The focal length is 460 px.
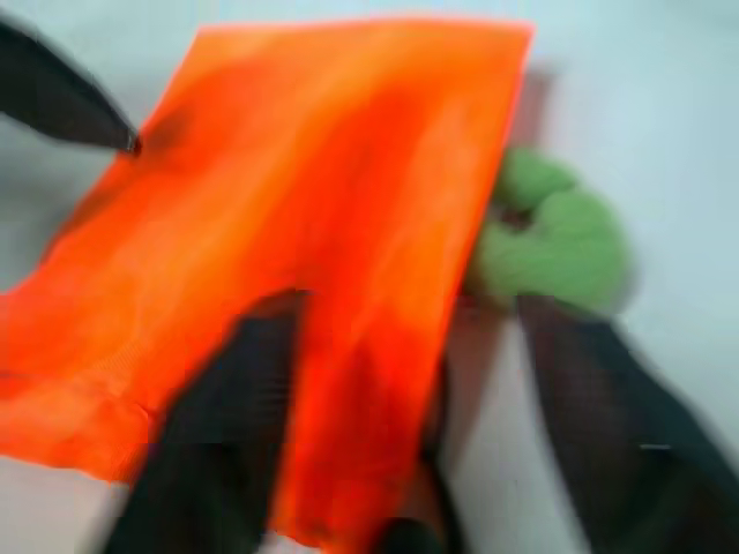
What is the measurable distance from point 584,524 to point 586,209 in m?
0.090

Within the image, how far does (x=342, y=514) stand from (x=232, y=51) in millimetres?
176

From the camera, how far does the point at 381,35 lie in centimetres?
16.9

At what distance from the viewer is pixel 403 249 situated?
12.7cm

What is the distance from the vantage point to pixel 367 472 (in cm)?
10.0

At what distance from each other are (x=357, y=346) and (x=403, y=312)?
0.015m

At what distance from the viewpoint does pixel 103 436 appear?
4.55 inches

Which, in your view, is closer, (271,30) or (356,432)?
(356,432)

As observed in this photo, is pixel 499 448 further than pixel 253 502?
Yes

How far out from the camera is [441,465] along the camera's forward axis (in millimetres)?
114

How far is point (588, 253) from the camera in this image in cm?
12.3

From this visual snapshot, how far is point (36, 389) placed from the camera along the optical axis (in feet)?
0.406

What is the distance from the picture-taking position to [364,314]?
11.8cm

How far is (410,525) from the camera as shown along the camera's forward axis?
10.0 cm

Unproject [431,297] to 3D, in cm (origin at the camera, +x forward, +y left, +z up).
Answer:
(11.9, -1.7, -0.5)

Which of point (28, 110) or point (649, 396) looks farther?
point (28, 110)

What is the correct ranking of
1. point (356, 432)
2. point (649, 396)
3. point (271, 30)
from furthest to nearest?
point (271, 30) → point (356, 432) → point (649, 396)

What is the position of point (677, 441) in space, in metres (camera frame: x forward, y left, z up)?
(0.062, -0.042, -0.022)

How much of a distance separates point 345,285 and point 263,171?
0.158ft

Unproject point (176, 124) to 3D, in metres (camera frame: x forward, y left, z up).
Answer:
(0.171, 0.071, 0.058)

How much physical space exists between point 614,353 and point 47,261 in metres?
0.163

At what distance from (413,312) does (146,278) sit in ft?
0.255

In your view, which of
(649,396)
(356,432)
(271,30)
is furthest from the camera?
(271,30)
